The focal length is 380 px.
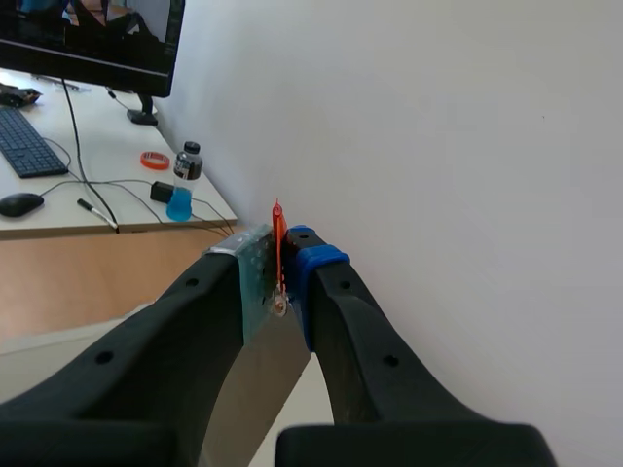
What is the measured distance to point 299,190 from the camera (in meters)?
0.97

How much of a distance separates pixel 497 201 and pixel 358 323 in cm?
60.0

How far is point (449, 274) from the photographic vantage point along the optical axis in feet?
2.22

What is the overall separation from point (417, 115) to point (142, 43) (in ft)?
3.21

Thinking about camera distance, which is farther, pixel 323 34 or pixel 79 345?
pixel 323 34

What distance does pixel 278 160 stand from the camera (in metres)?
1.03

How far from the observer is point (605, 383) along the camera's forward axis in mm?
508

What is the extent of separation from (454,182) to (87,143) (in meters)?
1.15

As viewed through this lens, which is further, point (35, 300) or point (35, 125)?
point (35, 125)

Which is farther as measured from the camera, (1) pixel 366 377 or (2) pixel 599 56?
(2) pixel 599 56

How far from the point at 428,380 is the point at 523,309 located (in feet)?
2.00

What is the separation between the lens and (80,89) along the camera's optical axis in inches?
60.73

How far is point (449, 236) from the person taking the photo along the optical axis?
0.67 m

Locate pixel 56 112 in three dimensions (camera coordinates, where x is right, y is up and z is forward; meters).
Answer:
(-0.908, 0.415, 1.311)

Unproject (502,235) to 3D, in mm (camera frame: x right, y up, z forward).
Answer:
(293, -7, 599)

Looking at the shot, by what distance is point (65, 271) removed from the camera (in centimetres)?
79.3

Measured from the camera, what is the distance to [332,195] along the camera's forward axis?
883 mm

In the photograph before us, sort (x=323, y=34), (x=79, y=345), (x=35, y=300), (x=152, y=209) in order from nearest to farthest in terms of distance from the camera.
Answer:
(x=79, y=345) → (x=35, y=300) → (x=323, y=34) → (x=152, y=209)

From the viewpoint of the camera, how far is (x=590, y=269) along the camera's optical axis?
51.4 cm

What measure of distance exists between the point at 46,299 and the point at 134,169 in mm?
571

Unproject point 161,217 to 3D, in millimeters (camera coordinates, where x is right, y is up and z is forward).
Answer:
(-430, 38, 1045)

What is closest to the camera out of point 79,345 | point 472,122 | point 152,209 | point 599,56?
point 79,345

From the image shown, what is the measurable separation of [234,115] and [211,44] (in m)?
0.29
